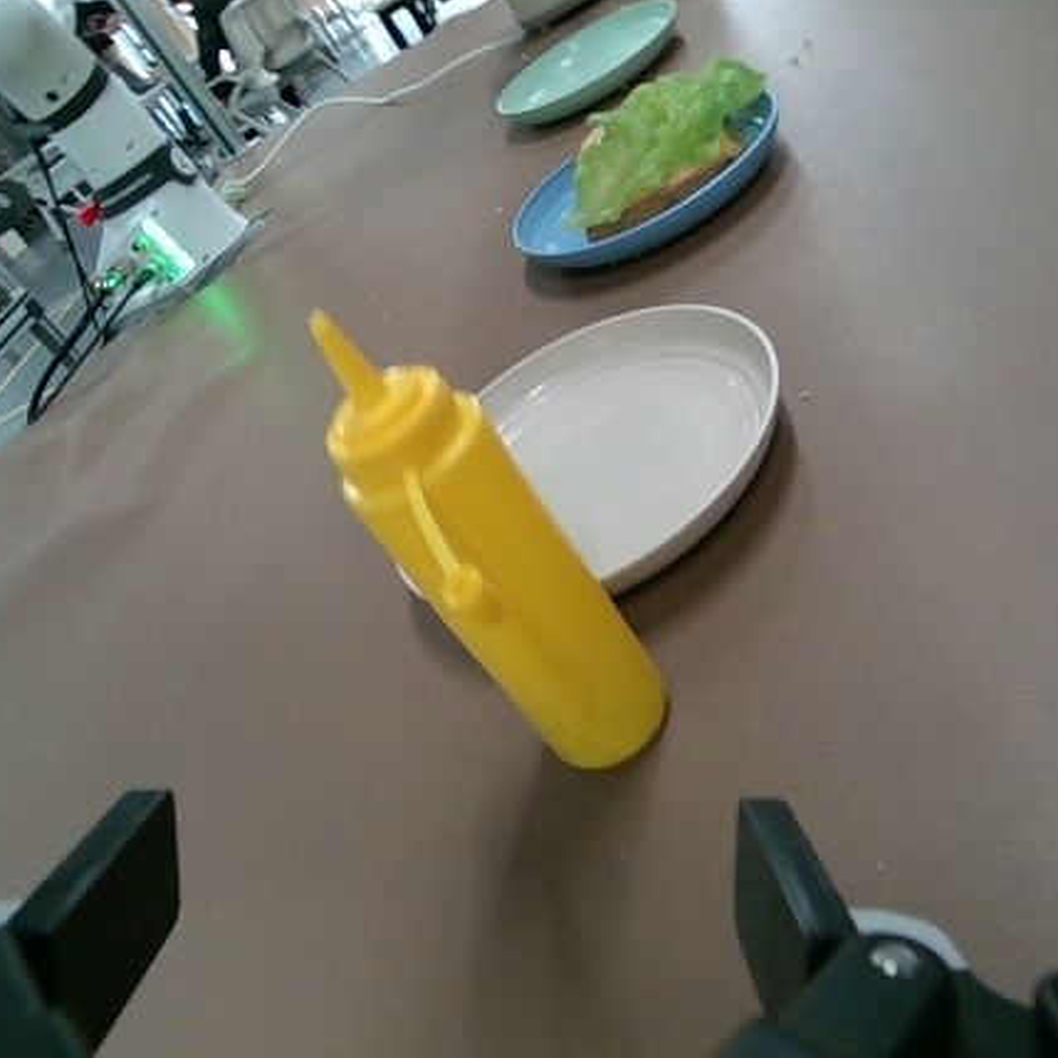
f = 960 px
If the aim is to nudge the yellow bottle located at (436, 488) so it ends up nearer the lettuce leaf, should the gripper contact the yellow bottle located at (436, 488) on its left or right side from the camera's perspective? Return JSON.

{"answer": "left"}

Which would a lidar pulse from the camera bounce back from later: the lettuce leaf or the yellow bottle located at (436, 488)? Return JSON.

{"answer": "the lettuce leaf"}

Project the centers of the lettuce leaf and the yellow bottle located at (436, 488) onto the image's horizontal axis. Which end of the resulting interval, right or left, comes from the lettuce leaf? Return JSON.

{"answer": "right"}

If they were matching objects, which would take up more pixels in this wrist-camera shot, the lettuce leaf or the yellow bottle located at (436, 488)? Return JSON.

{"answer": "the yellow bottle"}

